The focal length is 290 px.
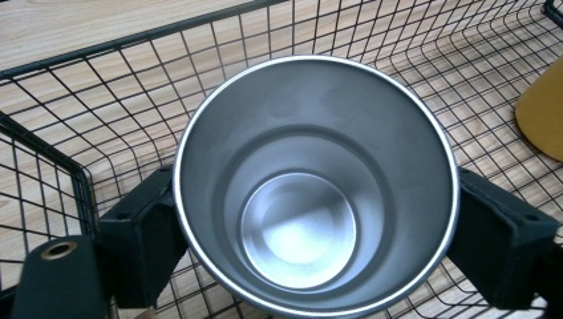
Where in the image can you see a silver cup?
[318,193]

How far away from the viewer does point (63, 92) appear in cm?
19.4

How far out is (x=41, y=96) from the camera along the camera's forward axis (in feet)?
0.630

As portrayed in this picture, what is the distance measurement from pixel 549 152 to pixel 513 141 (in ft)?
0.059

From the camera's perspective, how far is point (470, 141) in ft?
0.587

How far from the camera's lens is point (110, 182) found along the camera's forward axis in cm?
16.6

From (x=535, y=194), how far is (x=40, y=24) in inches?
14.12

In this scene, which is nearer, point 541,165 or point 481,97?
point 541,165

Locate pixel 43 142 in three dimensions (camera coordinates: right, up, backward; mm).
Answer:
(-114, 8, -136)

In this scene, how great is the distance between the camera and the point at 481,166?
17.2 cm

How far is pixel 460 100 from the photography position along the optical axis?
192 mm

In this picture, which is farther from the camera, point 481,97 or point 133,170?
point 481,97

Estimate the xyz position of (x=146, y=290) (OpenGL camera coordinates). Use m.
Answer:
(-0.031, -0.030, -0.066)

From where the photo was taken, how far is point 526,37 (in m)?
0.219

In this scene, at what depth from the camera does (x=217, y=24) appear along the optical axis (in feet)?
0.729

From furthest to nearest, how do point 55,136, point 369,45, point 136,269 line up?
point 369,45, point 55,136, point 136,269

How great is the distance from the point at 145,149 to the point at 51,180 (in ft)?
0.179

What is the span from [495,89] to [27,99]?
12.48 inches
